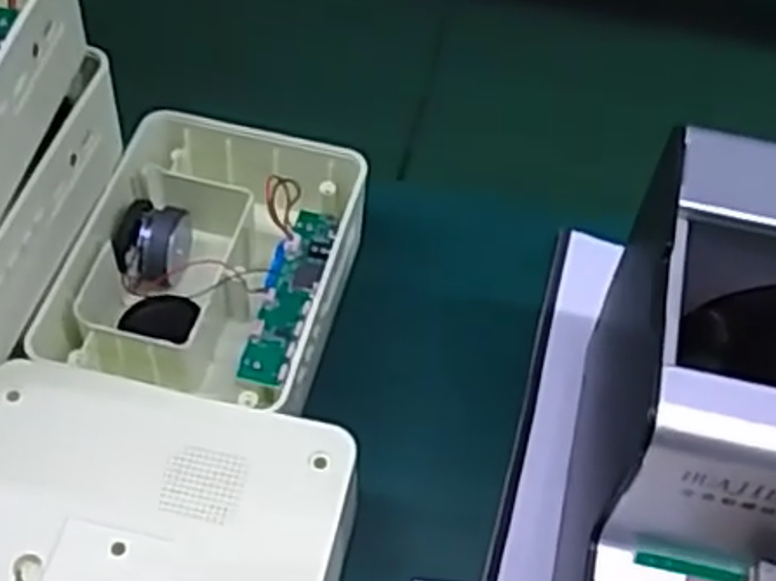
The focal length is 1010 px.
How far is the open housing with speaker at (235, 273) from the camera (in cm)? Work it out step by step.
Opposite edges: (80, 235), (341, 295)
True size: about 11.7 cm
Size in pixels = sqrt((341 - 80)^2 + (295 - 235)^2) = 268 px
Depth = focal length * true size / size in pixels = 1010 * 11.7 / 268 = 44.1 cm
